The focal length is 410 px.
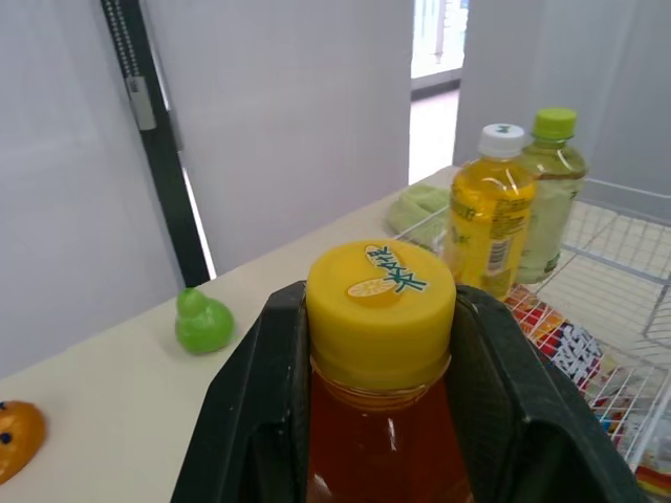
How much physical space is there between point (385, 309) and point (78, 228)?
27.97 inches

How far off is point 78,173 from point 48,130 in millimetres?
71

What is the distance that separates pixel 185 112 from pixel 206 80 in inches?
2.67

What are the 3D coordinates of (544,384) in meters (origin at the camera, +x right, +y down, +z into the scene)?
(0.032, 0.020, 0.062)

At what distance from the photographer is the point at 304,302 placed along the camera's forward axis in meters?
0.086

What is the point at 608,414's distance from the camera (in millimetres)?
396

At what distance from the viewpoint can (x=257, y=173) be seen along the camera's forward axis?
86.2cm

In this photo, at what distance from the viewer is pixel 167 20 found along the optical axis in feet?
2.086

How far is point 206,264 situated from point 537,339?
0.630 m

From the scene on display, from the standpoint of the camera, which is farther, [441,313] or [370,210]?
[370,210]

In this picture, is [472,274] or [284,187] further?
[284,187]

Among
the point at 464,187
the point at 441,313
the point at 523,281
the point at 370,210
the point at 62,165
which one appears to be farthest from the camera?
the point at 370,210

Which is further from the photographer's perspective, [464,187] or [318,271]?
[464,187]

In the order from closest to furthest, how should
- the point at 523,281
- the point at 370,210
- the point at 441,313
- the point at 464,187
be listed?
the point at 441,313
the point at 464,187
the point at 523,281
the point at 370,210

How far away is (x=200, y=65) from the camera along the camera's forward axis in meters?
0.699

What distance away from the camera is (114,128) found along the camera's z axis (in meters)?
0.637

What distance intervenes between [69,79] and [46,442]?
473 millimetres

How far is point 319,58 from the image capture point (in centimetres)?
86.6

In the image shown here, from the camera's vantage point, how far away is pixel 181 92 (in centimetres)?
69.3

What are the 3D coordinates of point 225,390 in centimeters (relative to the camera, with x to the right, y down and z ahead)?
(-1.7, 2.2, 6.4)

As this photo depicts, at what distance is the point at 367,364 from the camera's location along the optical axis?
3.05 inches

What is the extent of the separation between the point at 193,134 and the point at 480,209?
0.591m

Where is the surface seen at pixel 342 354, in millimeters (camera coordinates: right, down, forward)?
(1, 20, 79)
